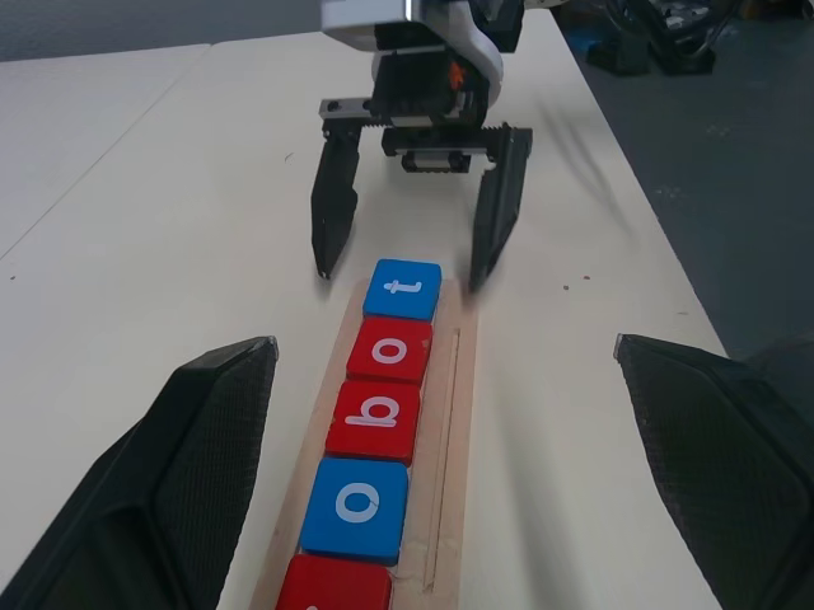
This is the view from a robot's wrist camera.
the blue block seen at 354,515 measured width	3 centimeters
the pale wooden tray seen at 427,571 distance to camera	15 centimeters
